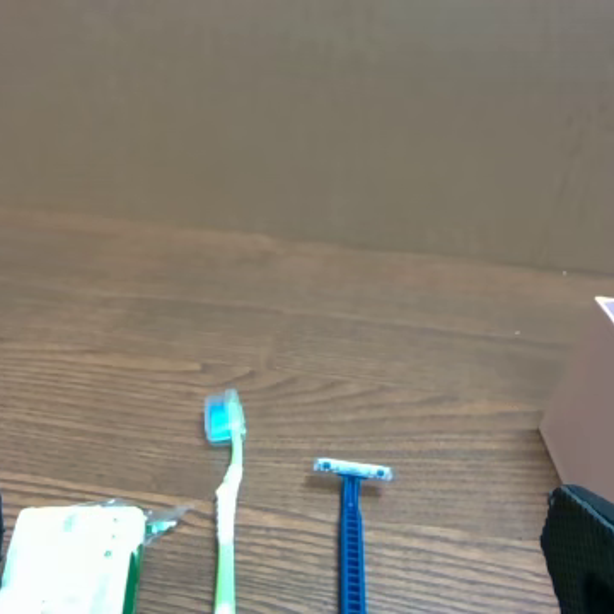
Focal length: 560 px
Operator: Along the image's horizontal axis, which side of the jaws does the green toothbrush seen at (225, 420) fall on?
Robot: left
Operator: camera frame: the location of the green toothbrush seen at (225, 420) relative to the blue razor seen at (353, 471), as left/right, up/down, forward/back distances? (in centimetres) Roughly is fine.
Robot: left 7 cm; up 2 cm; forward 3 cm
